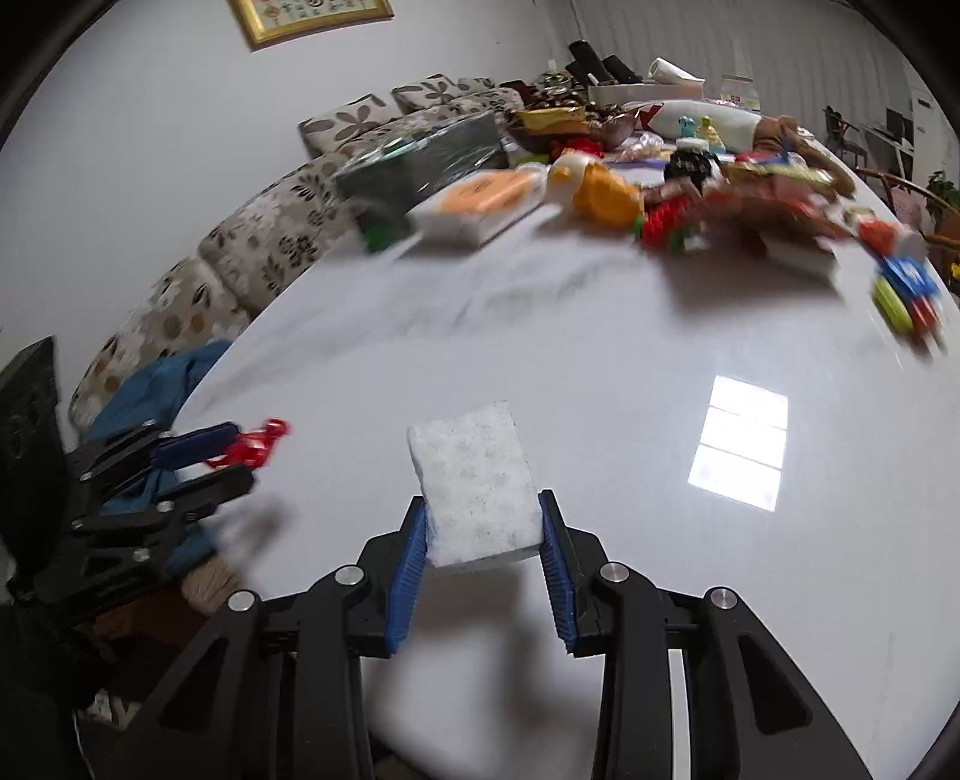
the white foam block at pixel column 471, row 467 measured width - 3.4 centimetres
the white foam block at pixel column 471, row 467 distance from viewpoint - 11.6 centimetres
